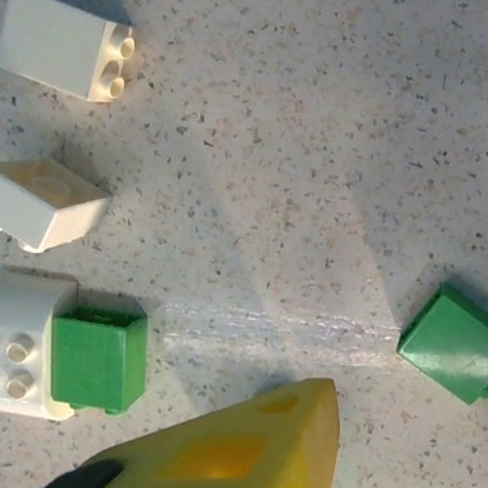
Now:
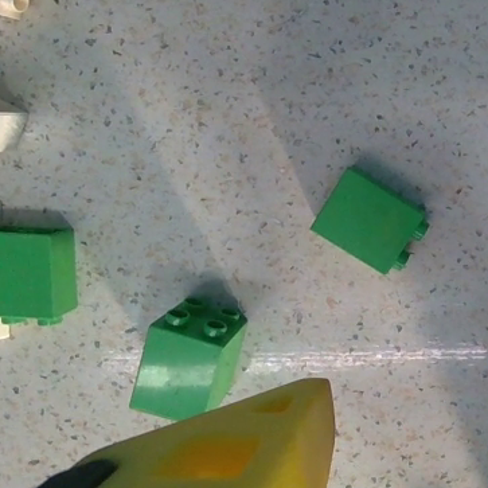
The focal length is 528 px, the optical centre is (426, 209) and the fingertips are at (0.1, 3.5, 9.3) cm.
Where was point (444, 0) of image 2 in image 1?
out of view
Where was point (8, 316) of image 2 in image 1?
[76, 403]
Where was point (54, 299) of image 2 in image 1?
[124, 391]
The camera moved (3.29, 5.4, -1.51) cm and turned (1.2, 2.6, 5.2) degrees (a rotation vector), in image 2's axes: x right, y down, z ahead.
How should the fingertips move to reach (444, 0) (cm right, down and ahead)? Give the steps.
Match in image 1: out of view, so can't triangulate
Estimated depth ~ 22.4 cm
Right of the camera = (x - centre x) * depth / focal length = (444 - 426) * 22.4 / 528 = 0.8 cm
Down from the camera = (y - centre y) * depth / focal length = (0 - 209) * 22.4 / 528 = -8.9 cm
Offset = (right, down, depth) - fingertips = (0.8, -8.9, 22.4) - (0.1, 3.5, 9.3) = (0.7, -12.4, 13.1) cm
Between the fingers? no
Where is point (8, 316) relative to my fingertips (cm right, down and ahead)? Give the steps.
Match in image 1: (76, 403)
Lens distortion: small
Without the rotation = (76, 403) rotated by (-1.2, -2.6, -5.2) degrees = (58, 455)
Shift in y = 455 - 316 = 139 px
Pixels from centre = 455 - 209 = 246 px
Depth = (focal length * move down - pixels from centre * move ahead) / shift = (528 * 5.4 - 246 * (-1.51)) / 139 = (2851.2 - (-371.46)) / 139 = 3222.66 / 139 = 23.2 cm
Right of the camera ~ -18.6 cm
Down from the camera ~ 4.8 cm
Offset = (right, down, depth) - fingertips = (-18.6, 4.8, 23.2) - (0.1, 3.5, 9.3) = (-18.7, 1.3, 13.9) cm
Between the fingers? no
